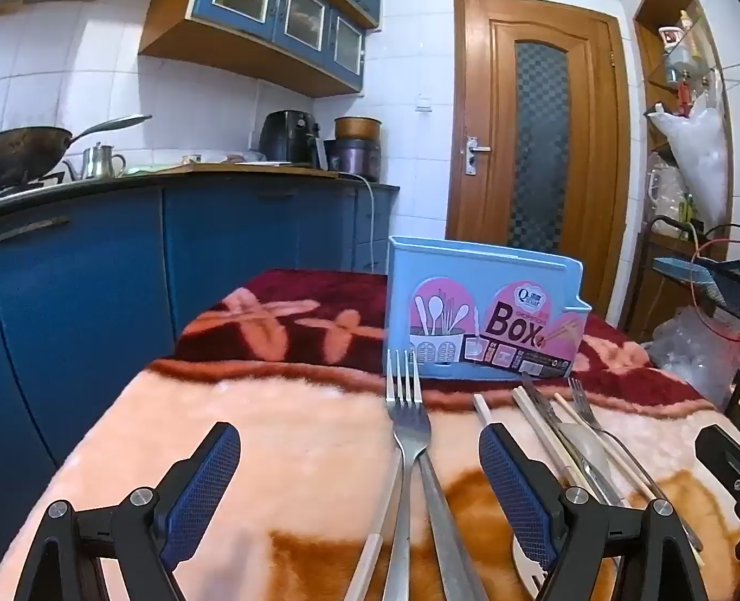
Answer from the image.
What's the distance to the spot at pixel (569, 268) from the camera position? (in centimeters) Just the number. 29.5
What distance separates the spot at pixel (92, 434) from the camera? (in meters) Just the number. 0.153
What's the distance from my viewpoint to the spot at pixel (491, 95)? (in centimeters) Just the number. 123.3
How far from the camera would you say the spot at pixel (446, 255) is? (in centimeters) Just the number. 23.8
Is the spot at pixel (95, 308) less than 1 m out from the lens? yes
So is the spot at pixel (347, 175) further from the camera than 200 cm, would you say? no
